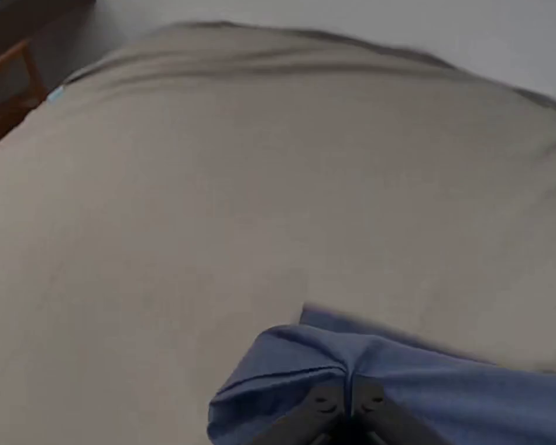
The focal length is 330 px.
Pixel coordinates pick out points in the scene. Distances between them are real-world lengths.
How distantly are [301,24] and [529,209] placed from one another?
2.317 ft

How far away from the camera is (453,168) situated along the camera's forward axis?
1.418 ft

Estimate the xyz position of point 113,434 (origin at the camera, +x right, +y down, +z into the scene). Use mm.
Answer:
(-151, 176, 230)

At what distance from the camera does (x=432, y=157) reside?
0.448m

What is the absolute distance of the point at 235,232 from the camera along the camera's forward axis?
36.3 centimetres

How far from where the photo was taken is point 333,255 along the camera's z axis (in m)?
0.341

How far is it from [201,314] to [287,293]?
84 millimetres

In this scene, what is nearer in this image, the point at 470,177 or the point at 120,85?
the point at 470,177

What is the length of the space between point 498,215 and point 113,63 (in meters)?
0.837

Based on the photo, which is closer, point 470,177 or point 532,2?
point 470,177

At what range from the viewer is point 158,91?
57.6 centimetres

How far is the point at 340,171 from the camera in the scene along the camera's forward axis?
424mm

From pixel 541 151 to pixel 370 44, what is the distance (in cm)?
48.3

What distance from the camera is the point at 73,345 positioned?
28.2cm

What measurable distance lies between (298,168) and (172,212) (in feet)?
0.551

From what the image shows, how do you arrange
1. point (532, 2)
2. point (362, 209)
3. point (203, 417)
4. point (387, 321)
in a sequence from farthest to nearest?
point (532, 2) > point (362, 209) > point (387, 321) > point (203, 417)

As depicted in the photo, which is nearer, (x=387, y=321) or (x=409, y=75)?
(x=387, y=321)

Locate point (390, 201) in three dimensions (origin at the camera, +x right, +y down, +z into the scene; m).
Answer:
(0.136, -0.027, 0.390)

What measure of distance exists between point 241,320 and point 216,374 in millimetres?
55

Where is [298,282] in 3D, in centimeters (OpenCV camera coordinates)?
(1.9, 5.9, 32.2)

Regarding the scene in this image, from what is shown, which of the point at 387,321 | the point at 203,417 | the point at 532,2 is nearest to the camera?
the point at 203,417

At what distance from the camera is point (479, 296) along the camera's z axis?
0.983 feet

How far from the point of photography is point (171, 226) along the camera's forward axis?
373 millimetres
